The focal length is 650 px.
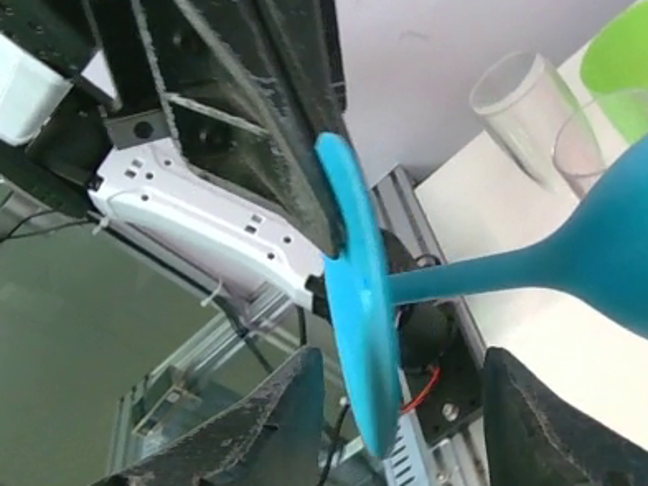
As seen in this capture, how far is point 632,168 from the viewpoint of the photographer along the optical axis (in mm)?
149

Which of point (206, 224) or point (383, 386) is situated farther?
point (206, 224)

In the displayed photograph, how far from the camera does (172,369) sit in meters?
0.928

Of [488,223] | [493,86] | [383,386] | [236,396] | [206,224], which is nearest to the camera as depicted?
[383,386]

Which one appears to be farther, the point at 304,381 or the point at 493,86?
the point at 493,86

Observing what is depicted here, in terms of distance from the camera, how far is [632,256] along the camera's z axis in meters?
0.145

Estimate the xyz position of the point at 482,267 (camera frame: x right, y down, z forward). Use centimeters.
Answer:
(3.9, 0.6, 15.4)

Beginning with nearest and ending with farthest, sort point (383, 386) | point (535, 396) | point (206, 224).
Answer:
point (535, 396) < point (383, 386) < point (206, 224)

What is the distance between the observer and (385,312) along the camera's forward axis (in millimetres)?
133

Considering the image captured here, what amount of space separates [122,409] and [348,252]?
901mm

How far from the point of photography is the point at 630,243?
145 mm

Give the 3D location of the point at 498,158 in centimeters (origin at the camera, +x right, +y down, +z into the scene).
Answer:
(19.3, -9.3, 69.8)

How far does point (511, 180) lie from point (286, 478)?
0.607 m

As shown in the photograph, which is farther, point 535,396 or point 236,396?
point 236,396

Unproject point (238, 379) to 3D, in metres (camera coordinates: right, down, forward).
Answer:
(-0.119, 0.193, 0.919)

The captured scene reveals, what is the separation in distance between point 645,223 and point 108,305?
0.863 metres

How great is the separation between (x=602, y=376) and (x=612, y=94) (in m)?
0.211

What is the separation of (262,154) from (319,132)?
0.028m

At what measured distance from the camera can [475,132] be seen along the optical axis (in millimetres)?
827

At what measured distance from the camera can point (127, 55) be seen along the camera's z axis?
0.687 ft

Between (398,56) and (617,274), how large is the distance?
0.658m

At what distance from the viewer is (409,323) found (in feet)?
1.793

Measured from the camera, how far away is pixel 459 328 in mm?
580
